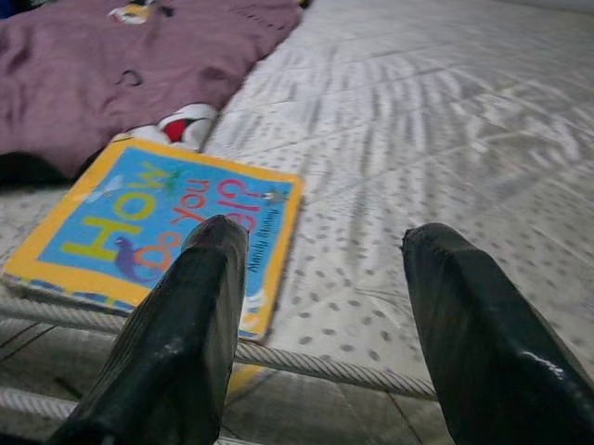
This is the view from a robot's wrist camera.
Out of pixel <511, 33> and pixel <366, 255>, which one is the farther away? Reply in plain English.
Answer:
Looks like pixel <511, 33>.
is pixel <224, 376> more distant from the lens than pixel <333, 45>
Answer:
no
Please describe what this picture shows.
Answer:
The picture shows two dark gripper fingers in front of a pale, patterned surface on which a blue book with a yellow border lies near a purplish fabric item, with metal cables running across the lower part of the view.
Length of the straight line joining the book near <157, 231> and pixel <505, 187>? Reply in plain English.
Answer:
It's about 14.0 inches.
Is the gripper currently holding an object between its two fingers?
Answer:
No, there is nothing held between the two fingers of the gripper.
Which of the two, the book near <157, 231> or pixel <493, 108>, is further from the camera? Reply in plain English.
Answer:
I think pixel <493, 108>.
